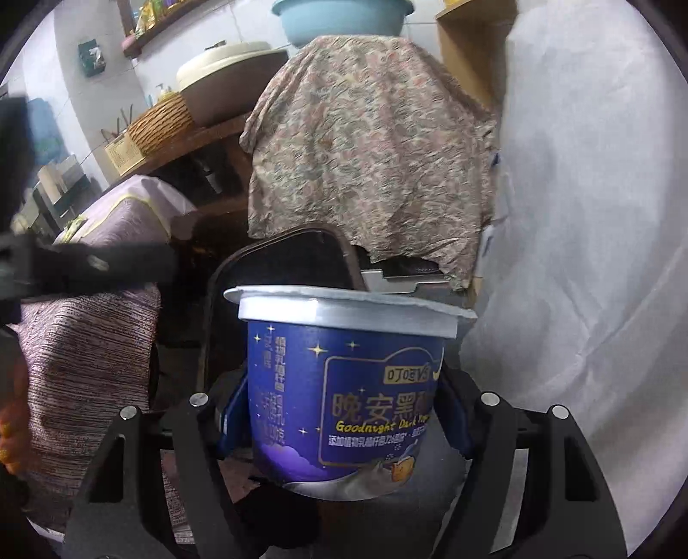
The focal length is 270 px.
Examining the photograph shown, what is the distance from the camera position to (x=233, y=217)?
29.33 inches

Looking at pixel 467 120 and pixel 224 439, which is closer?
pixel 224 439

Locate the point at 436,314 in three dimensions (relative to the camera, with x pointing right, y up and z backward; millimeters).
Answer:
(26, -10, -71)

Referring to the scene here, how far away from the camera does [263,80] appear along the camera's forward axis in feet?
1.418

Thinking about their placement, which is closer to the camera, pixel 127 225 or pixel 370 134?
pixel 127 225

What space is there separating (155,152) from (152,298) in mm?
677

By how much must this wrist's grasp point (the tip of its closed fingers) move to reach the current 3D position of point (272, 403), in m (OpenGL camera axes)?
(-0.022, 0.000, 0.061)

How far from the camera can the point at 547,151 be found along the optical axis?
0.555 ft

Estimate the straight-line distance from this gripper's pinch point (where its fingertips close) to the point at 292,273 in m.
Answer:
0.300

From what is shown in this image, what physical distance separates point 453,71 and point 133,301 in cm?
98.7

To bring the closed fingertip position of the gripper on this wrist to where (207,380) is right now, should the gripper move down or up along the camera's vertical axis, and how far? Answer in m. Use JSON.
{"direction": "down", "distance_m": 0.078}

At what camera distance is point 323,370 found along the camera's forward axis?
6.4 centimetres

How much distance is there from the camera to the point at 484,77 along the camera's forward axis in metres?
0.605

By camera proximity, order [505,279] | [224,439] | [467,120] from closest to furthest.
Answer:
[224,439] < [505,279] < [467,120]

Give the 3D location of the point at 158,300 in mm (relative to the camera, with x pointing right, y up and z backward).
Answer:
(-192, -23, -224)

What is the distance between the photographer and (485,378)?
0.359 m

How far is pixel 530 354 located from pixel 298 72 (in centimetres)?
58.3

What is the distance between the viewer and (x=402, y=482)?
7.0 cm

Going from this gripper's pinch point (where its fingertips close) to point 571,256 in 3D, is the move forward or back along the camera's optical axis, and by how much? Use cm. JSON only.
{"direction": "forward", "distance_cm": 3.5}

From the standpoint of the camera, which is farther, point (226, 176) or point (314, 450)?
point (226, 176)

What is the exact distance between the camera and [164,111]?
496 mm

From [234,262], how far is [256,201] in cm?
32.4

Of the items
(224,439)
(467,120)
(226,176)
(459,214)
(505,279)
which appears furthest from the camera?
(226,176)

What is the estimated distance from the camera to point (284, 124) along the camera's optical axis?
46.9 cm

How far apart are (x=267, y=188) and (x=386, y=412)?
621 mm

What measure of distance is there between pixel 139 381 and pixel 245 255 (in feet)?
0.784

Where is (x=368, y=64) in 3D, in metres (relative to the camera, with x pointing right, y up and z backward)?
(0.044, 0.396, -0.371)
